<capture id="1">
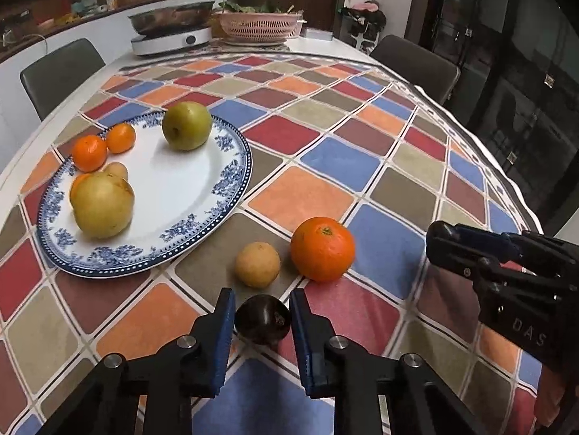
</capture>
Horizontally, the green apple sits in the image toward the left.
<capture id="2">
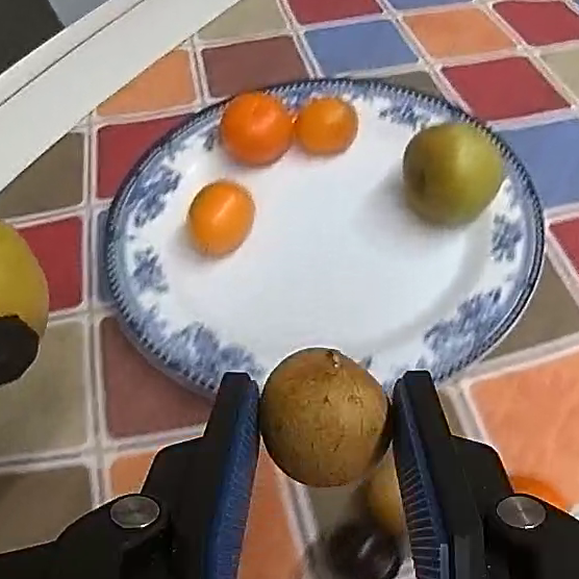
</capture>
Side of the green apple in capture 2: right.
